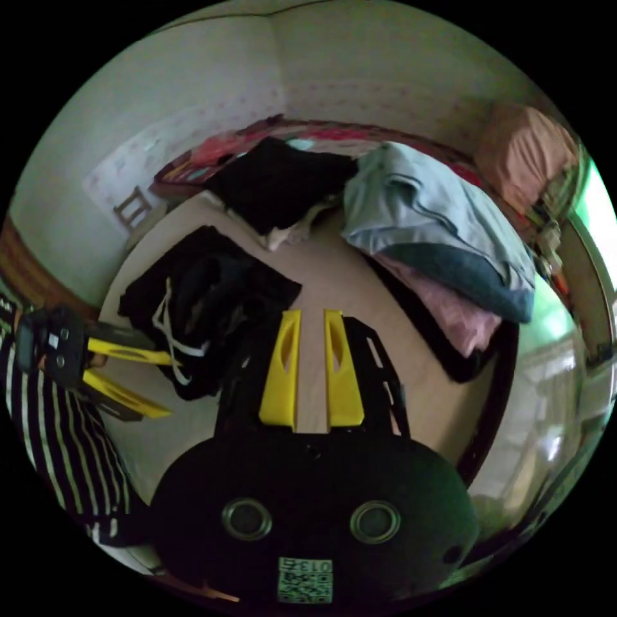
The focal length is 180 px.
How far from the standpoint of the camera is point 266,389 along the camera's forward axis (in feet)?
0.231

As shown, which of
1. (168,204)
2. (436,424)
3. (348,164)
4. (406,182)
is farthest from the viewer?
(168,204)

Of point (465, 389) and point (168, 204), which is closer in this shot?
point (465, 389)

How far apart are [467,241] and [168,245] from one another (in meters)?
0.666

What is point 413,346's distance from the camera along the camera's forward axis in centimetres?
24.9

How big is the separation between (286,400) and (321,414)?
0.190 m

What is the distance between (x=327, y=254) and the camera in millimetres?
335

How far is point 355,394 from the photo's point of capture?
6.7 centimetres

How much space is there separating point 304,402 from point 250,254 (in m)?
0.275

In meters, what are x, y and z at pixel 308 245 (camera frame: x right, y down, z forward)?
(-0.003, -0.136, 0.349)

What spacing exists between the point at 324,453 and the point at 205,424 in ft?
0.934

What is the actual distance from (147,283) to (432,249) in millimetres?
566

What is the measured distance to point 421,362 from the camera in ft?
0.782

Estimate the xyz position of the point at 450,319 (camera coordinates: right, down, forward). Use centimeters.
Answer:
(20.7, 0.7, 22.1)

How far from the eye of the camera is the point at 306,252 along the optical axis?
0.343 metres

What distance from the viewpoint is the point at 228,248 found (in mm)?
344

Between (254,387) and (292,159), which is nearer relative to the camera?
(254,387)

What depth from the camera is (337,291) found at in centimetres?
30.0

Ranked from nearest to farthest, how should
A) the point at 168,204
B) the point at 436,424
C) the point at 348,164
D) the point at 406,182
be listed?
the point at 406,182 < the point at 436,424 < the point at 348,164 < the point at 168,204

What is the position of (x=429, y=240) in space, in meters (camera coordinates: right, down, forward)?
(0.139, -0.085, 0.174)

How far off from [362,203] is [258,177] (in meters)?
0.291

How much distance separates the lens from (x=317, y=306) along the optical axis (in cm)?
29.2

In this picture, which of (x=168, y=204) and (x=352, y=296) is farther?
(x=168, y=204)
